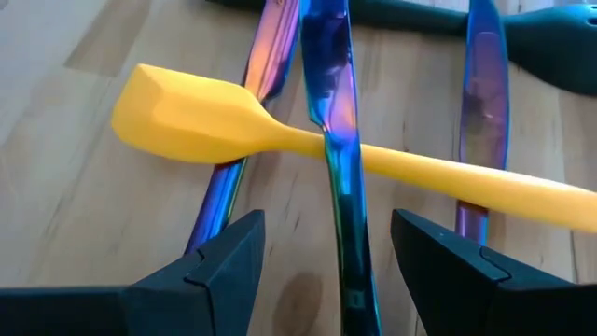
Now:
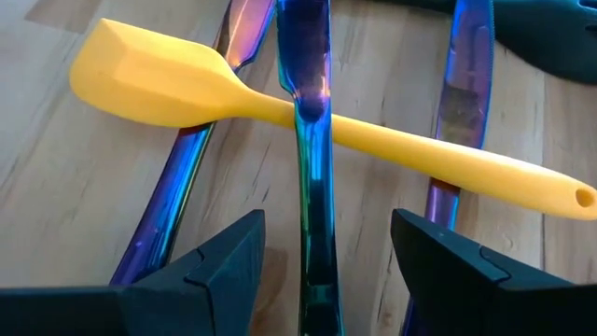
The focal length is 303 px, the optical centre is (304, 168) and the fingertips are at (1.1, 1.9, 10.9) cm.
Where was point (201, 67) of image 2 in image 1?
[232, 105]
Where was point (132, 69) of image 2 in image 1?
[169, 110]
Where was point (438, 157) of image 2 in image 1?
[460, 178]
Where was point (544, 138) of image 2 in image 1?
[564, 154]
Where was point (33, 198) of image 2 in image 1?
[78, 234]
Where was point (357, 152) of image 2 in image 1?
[382, 178]
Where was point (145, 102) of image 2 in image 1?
[180, 140]
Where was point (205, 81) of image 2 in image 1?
[237, 118]
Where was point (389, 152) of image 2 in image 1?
[412, 176]
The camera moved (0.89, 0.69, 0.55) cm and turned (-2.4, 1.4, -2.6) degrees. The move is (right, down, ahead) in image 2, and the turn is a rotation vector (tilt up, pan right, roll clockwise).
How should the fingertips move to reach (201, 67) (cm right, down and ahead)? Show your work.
Match in image 1: (232, 105)
Lens distortion: small
With the camera's turn undone = (232, 105) rotated by (2.4, -1.4, 2.6) degrees = (227, 88)
Shift in x = 227 - 201 = 26 px
Pixels from centre = 227 - 304 = -77 px
Depth = (focal length × move right - pixels from centre × move ahead) / shift = (303 × 0.89 - (-77) × 0.55) / 26 = (269.67 - (-42.35)) / 26 = 312.02 / 26 = 12.0 cm
Right of the camera = (x - centre x) × depth / focal length = (201 - 304) × 12.0 / 303 = -4.1 cm
Down from the camera = (y - centre y) × depth / focal length = (67 - 168) × 12.0 / 303 = -4.0 cm
From the fingertips = (right, down, depth) - fingertips = (-4.1, -4.0, 12.0) - (1.1, 1.9, 10.9) = (-5.2, -5.9, 1.1) cm
Would the fingertips close on that exact spot? no
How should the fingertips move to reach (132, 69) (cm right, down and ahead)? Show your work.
Match in image 1: (169, 110)
Lens distortion: small
With the camera's turn undone = (169, 110) rotated by (2.4, -1.4, 2.6) degrees = (162, 90)
Shift in x = 162 - 132 = 30 px
Pixels from centre = 162 - 304 = -142 px
Depth = (focal length × move right - pixels from centre × move ahead) / shift = (303 × 0.89 - (-142) × 0.55) / 30 = (269.67 - (-78.1)) / 30 = 347.77 / 30 = 11.6 cm
Right of the camera = (x - centre x) × depth / focal length = (132 - 304) × 11.6 / 303 = -6.6 cm
Down from the camera = (y - centre y) × depth / focal length = (69 - 168) × 11.6 / 303 = -3.8 cm
From the fingertips = (right, down, depth) - fingertips = (-6.6, -3.8, 11.6) - (1.1, 1.9, 10.9) = (-7.7, -5.7, 0.7) cm
Would the fingertips close on that exact spot? no
